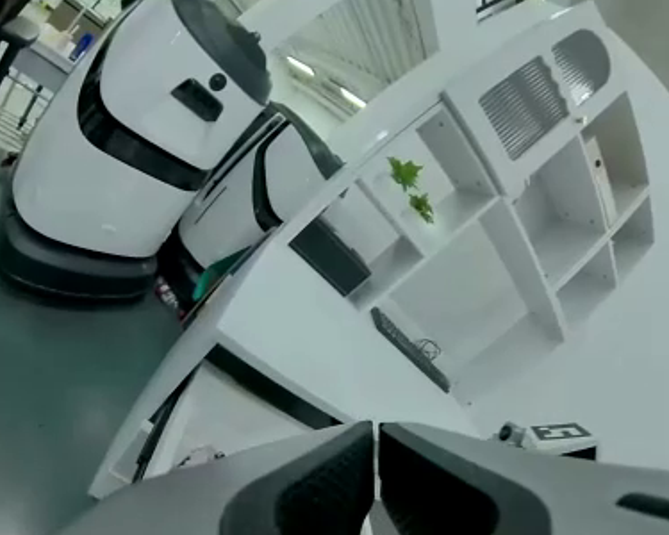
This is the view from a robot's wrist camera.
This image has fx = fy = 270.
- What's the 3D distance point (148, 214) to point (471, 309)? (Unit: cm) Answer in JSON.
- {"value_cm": 139.0}
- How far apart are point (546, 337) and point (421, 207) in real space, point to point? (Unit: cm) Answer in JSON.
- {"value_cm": 79.0}
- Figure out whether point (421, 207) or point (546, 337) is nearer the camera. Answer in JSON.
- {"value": "point (421, 207)"}
